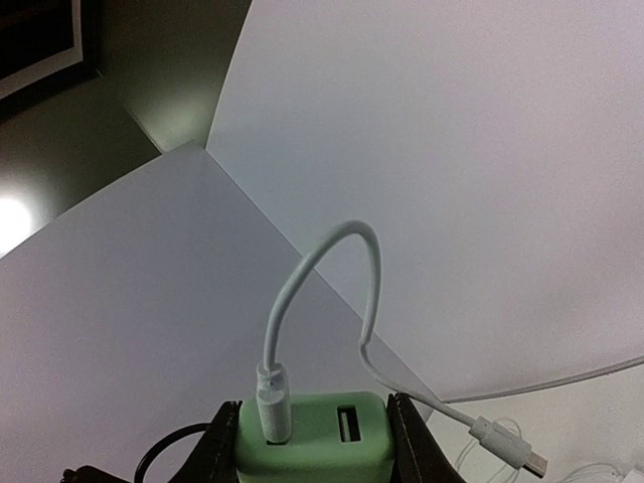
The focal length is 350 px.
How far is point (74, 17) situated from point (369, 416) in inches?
63.62

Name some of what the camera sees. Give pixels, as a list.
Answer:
- short white USB cable (310, 259)

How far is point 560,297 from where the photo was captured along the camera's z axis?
1.478ft

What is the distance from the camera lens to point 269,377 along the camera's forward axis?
0.251 feet

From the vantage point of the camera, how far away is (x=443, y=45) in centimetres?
37.7

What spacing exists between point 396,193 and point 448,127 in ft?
0.513

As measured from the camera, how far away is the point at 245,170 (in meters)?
0.817

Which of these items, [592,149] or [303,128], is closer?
[592,149]

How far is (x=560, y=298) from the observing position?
1.481 ft

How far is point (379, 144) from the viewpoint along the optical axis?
535 millimetres

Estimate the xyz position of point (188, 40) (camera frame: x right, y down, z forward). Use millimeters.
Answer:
(-344, -549, 792)

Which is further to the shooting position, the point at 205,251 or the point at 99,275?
the point at 205,251

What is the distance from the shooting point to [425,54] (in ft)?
1.313

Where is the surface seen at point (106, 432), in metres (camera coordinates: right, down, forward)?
(-0.399, 0.363, 0.510)

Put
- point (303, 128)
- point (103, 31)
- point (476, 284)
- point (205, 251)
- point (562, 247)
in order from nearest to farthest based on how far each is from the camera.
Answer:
point (562, 247), point (476, 284), point (303, 128), point (205, 251), point (103, 31)

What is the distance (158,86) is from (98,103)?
16.95 inches

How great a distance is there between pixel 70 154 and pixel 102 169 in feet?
0.510

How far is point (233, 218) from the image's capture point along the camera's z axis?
836 millimetres
